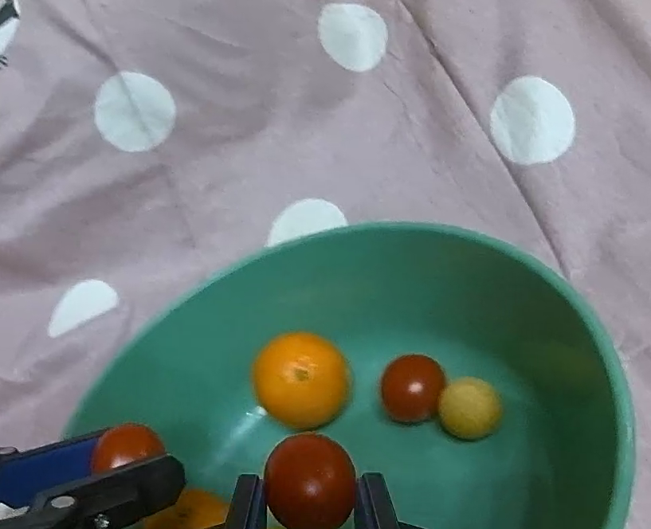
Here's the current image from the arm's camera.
(1) Find how much deeper the spot at <384, 47> is than the spot at <127, 394> in this image. Use cm.
Solution: Close to 19.7 centimetres.
(2) Find how much deeper the spot at <19, 228> is than the spot at <377, 390> in this image. Use cm.
Solution: Close to 14.6 centimetres.
(3) Find the depth of the spot at <378, 454>. Use cm.
Solution: It's about 20.8 centimetres away.
(4) Estimate, in the real 3D scene, the distance from the spot at <378, 454> to the spot at <19, 228>. Use cm.
Solution: Just about 36.2 centimetres.
(5) Let me know the depth of the spot at <394, 456>. Use cm.
Solution: The depth is 20.3 centimetres.
(6) What's the range from the camera to the spot at <461, 412> (cm)?
Solution: Approximately 18.9 centimetres.
